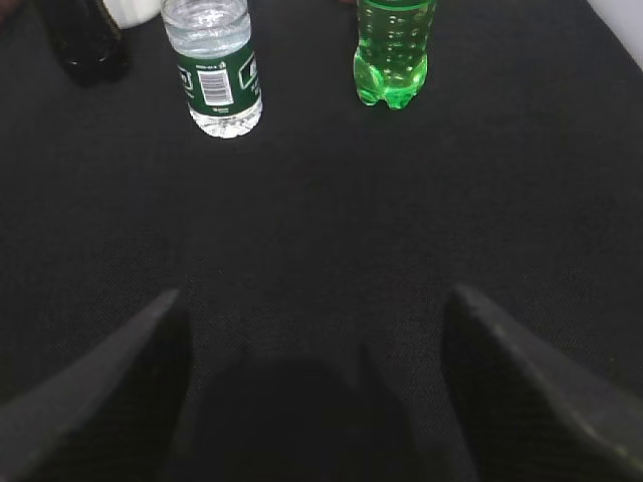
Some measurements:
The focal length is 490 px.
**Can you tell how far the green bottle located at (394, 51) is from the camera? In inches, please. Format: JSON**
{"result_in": 14.5}

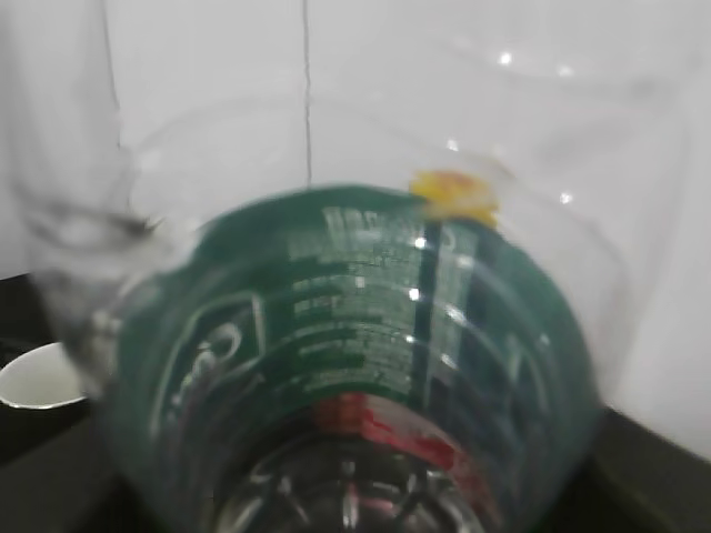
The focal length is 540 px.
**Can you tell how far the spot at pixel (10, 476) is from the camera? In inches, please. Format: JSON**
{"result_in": 2.6}

